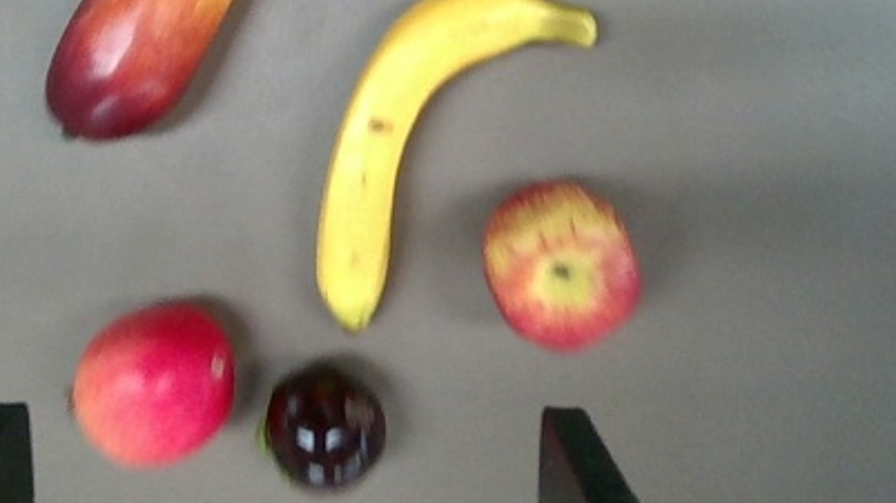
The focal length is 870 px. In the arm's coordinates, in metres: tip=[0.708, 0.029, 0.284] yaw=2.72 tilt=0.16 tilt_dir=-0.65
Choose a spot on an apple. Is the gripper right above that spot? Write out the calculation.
Apple: at (562, 265)
Where the gripper would land: (405, 217)
Error right in the image ≈ 0.073 m
Error up in the image ≈ -0.011 m
Image right, in the arm's axes = (cos(yaw), sin(yaw)) = (cos(2.72), sin(2.72)) = (-0.912, 0.409)
Image up, in the arm's axes = (-sin(yaw), cos(yaw)) = (-0.409, -0.912)
Move = error right × image right + error up × image up = 0.073 × (-0.912, 0.409) + (-0.011) × (-0.409, -0.912) = (-0.062, 0.040) m
New position = tip + move = (0.708, 0.029) + (-0.062, 0.040) = (0.646, 0.069) m
Distance to move = √((-0.062)² + 0.040²) = 0.074 m
Lined up (within 0.02 m)? 0.074 ≥ 0.02, so no
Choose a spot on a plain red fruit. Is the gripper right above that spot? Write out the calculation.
Plain red fruit: at (157, 381)
Where the gripper would land: (405, 217)
Error right in the image ≈ -0.113 m
Error up in the image ≈ -0.069 m
Image right, in the arm's axes = (cos(yaw), sin(yaw)) = (cos(2.72), sin(2.72)) = (-0.912, 0.409)
Image up, in the arm's axes = (-sin(yaw), cos(yaw)) = (-0.409, -0.912)
Move = error right × image right + error up × image up = -0.113 × (-0.912, 0.409) + (-0.069) × (-0.409, -0.912) = (0.131, 0.017) m
New position = tip + move = (0.708, 0.029) + (0.131, 0.017) = (0.839, 0.046) m
Distance to move = √(0.131² + 0.017²) = 0.132 m
Lined up (within 0.02 m)? 0.132 ≥ 0.02, so no
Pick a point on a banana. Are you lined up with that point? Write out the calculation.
Banana: at (400, 139)
Where the gripper would land: (405, 217)
Error right in the image ≈ 0.002 m
Error up in the image ≈ 0.042 m
Image right, in the arm's axes = (cos(yaw), sin(yaw)) = (cos(2.72), sin(2.72)) = (-0.912, 0.409)
Image up, in the arm's axes = (-sin(yaw), cos(yaw)) = (-0.409, -0.912)
Move = error right × image right + error up × image up = 0.002 × (-0.912, 0.409) + 0.042 × (-0.409, -0.912) = (-0.019, -0.037) m
New position = tip + move = (0.708, 0.029) + (-0.019, -0.037) = (0.689, -0.008) m
Distance to move = √((-0.019)² + (-0.037)²) = 0.042 m
Lined up (within 0.02 m)? 0.042 ≥ 0.02, so no
